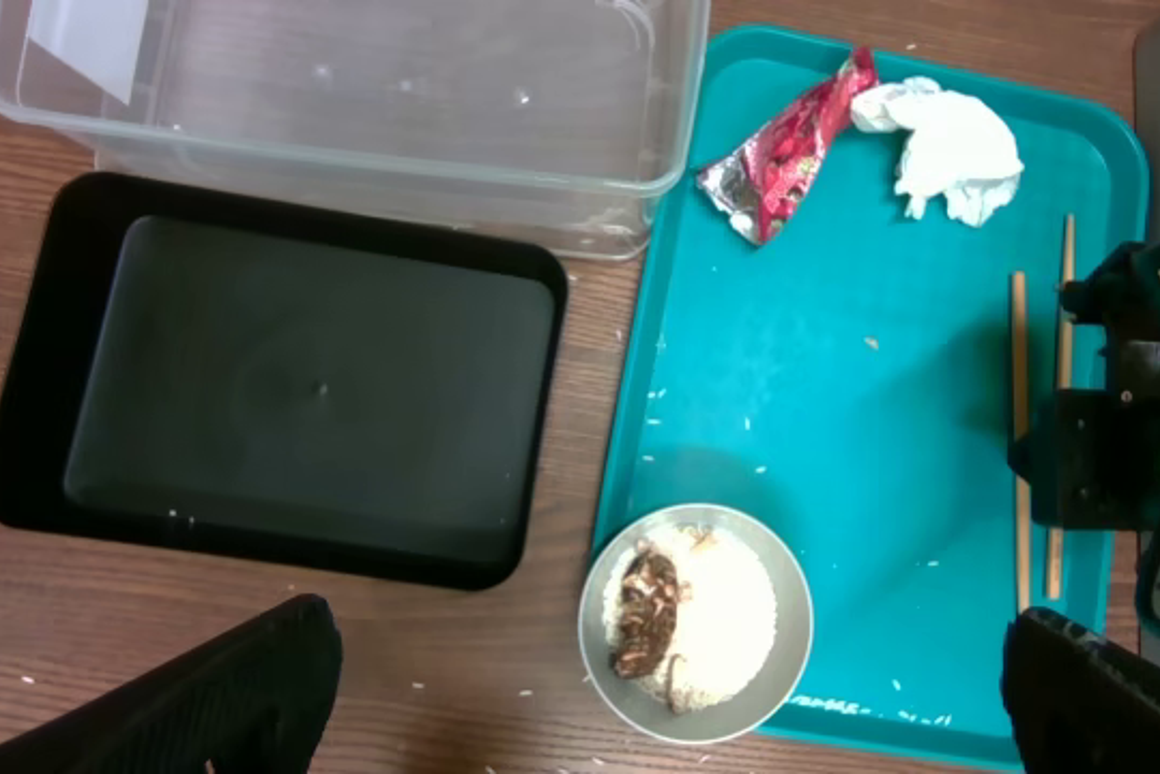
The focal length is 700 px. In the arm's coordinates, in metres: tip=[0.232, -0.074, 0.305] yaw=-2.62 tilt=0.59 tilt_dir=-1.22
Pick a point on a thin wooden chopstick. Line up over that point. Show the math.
Thin wooden chopstick: at (1019, 278)
Going straight down, the gripper lands at: (612, 516)
Offset right in the picture ≈ 0.252 m
Offset up in the picture ≈ 0.148 m
Picture right, in the arm's axes = (cos(yaw), sin(yaw)) = (cos(-2.62), sin(-2.62)) = (-0.867, -0.498)
Picture up, in the arm's axes = (-sin(yaw), cos(yaw)) = (0.498, -0.867)
Move = offset right · picture right + offset up · picture up = 0.252 · (-0.867, -0.498) + 0.148 · (0.498, -0.867) = (-0.145, -0.254) m
New position = tip + move = (0.232, -0.074) + (-0.145, -0.254) = (0.087, -0.328) m
Distance to move = √((-0.145)² + (-0.254)²) = 0.292 m
Already lined up (within 0.02 m)? 0.292 ≥ 0.02, so no
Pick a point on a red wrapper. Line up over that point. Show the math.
Red wrapper: at (755, 183)
Going straight down, the gripper lands at: (612, 516)
Offset right in the picture ≈ 0.077 m
Offset up in the picture ≈ 0.191 m
Picture right, in the arm's axes = (cos(yaw), sin(yaw)) = (cos(-2.62), sin(-2.62)) = (-0.867, -0.498)
Picture up, in the arm's axes = (-sin(yaw), cos(yaw)) = (0.498, -0.867)
Move = offset right · picture right + offset up · picture up = 0.077 · (-0.867, -0.498) + 0.191 · (0.498, -0.867) = (0.028, -0.204) m
New position = tip + move = (0.232, -0.074) + (0.028, -0.204) = (0.260, -0.278) m
Distance to move = √(0.028² + (-0.204)²) = 0.206 m
Already lined up (within 0.02 m)? 0.206 ≥ 0.02, so no
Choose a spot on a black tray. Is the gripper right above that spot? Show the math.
Black tray: at (273, 398)
Going straight down, the gripper lands at: (612, 516)
Offset right in the picture ≈ -0.191 m
Offset up in the picture ≈ 0.063 m
Picture right, in the arm's axes = (cos(yaw), sin(yaw)) = (cos(-2.62), sin(-2.62)) = (-0.867, -0.498)
Picture up, in the arm's axes = (-sin(yaw), cos(yaw)) = (0.498, -0.867)
Move = offset right · picture right + offset up · picture up = -0.191 · (-0.867, -0.498) + 0.063 · (0.498, -0.867) = (0.197, 0.040) m
New position = tip + move = (0.232, -0.074) + (0.197, 0.040) = (0.429, -0.034) m
Distance to move = √(0.197² + 0.040²) = 0.201 m
Lined up (within 0.02 m)? 0.201 ≥ 0.02, so no
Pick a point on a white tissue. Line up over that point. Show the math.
White tissue: at (961, 162)
Going straight down, the gripper lands at: (612, 516)
Offset right in the picture ≈ 0.198 m
Offset up in the picture ≈ 0.206 m
Picture right, in the arm's axes = (cos(yaw), sin(yaw)) = (cos(-2.62), sin(-2.62)) = (-0.867, -0.498)
Picture up, in the arm's axes = (-sin(yaw), cos(yaw)) = (0.498, -0.867)
Move = offset right · picture right + offset up · picture up = 0.198 · (-0.867, -0.498) + 0.206 · (0.498, -0.867) = (-0.069, -0.277) m
New position = tip + move = (0.232, -0.074) + (-0.069, -0.277) = (0.163, -0.351) m
Distance to move = √((-0.069)² + (-0.277)²) = 0.285 m
Already lined up (within 0.02 m)? 0.285 ≥ 0.02, so no
